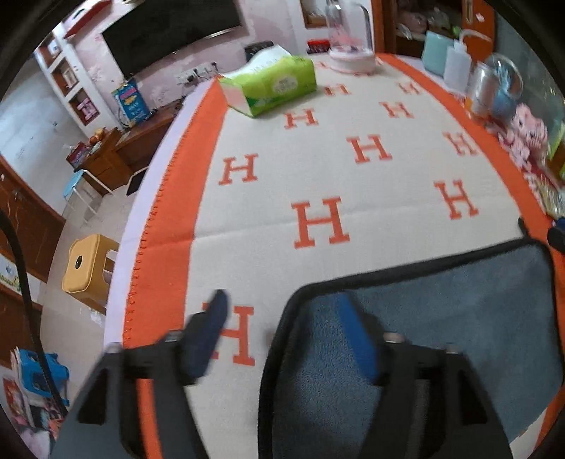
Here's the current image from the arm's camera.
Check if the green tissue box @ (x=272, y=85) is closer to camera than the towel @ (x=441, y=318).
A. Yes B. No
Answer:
B. No
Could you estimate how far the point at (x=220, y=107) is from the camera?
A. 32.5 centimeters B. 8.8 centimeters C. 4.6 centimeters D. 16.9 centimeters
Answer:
A. 32.5 centimeters
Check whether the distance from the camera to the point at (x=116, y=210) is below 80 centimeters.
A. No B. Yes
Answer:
A. No
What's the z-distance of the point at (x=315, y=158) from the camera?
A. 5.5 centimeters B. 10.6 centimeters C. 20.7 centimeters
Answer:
C. 20.7 centimeters
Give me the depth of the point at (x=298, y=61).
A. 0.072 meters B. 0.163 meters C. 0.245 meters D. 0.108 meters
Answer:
C. 0.245 meters
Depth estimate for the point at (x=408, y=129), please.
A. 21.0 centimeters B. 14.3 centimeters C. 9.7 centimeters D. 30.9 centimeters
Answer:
A. 21.0 centimeters
